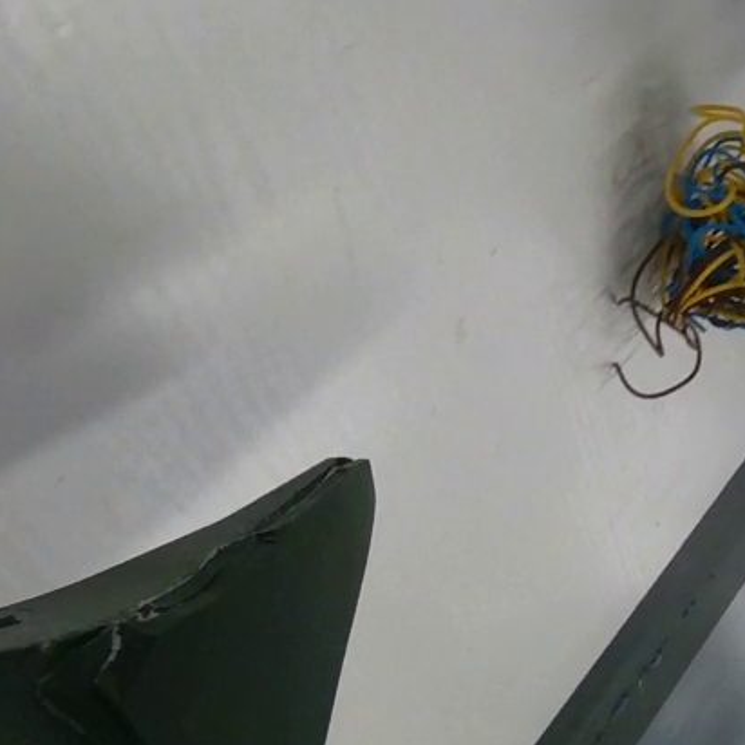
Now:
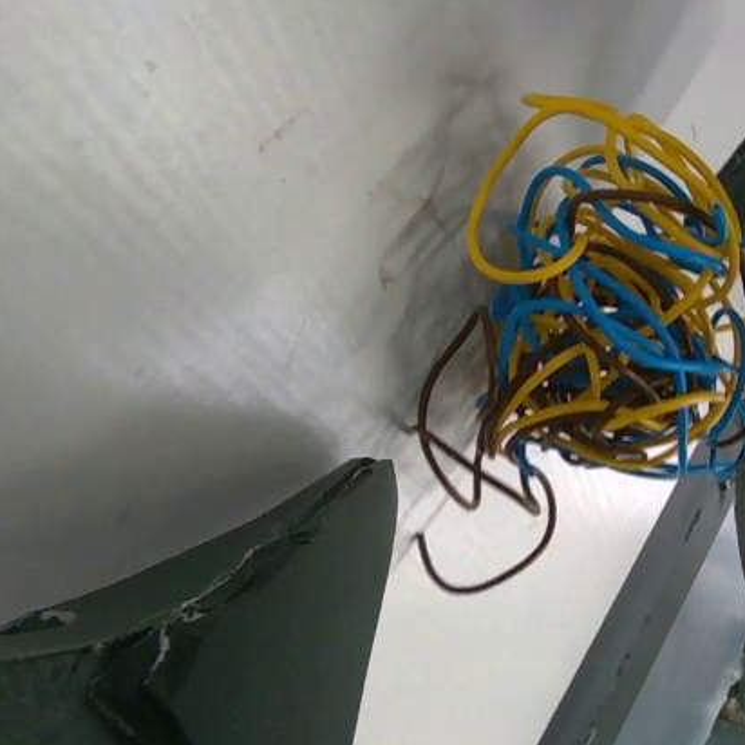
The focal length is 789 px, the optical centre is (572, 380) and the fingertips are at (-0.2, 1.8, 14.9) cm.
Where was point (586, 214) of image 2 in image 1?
[733, 175]
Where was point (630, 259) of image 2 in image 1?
out of view
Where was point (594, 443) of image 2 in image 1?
[737, 309]
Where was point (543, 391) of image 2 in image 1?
[709, 279]
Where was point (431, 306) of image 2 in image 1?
[629, 228]
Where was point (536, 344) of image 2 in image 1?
[705, 251]
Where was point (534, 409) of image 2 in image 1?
[703, 290]
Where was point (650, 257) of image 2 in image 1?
out of view
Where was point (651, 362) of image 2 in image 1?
out of view
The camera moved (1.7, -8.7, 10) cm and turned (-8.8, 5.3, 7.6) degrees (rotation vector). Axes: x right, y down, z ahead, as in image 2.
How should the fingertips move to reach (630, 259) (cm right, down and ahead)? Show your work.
Same point in image 1: out of view, so can't triangulate
Depth by eye: about 16.1 cm
Right of the camera = (x - centre x) * depth / focal length = (630 - 572) * 16.1 / 789 = 1.2 cm
Down from the camera = (y - centre y) * depth / focal length = (259 - 380) * 16.1 / 789 = -2.5 cm
Offset = (right, down, depth) - fingertips = (1.2, -2.5, 16.1) - (-0.2, 1.8, 14.9) = (1.4, -4.3, 1.2) cm
If I closed now, would that point be between the fingertips? no
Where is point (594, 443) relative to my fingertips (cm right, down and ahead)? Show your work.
Same point in image 1: (737, 309)
Lens distortion: small
With the camera's turn undone = (737, 309) rotated by (8.8, -5.3, -7.6) degrees = (647, 169)
Disparity in y = 169 - 443 = -274 px
Pixels from centre = 169 - 380 = -211 px
Depth = (focal length * move down - pixels from centre * move ahead) / disparity = (789 * (-8.7) - (-211) * 10) / (-274) = (-6864.3 - (-2110)) / (-274) = -4754.3 / (-274) = 17.4 cm
Right of the camera = (x - centre x) * depth / focal length = (594 - 572) * 17.4 / 789 = 0.5 cm
Down from the camera = (y - centre y) * depth / focal length = (443 - 380) * 17.4 / 789 = 1.4 cm
Offset = (right, down, depth) - fingertips = (0.5, 1.4, 17.4) - (-0.2, 1.8, 14.9) = (0.7, -0.4, 2.5) cm
If I closed now, would that point be between the fingertips? no
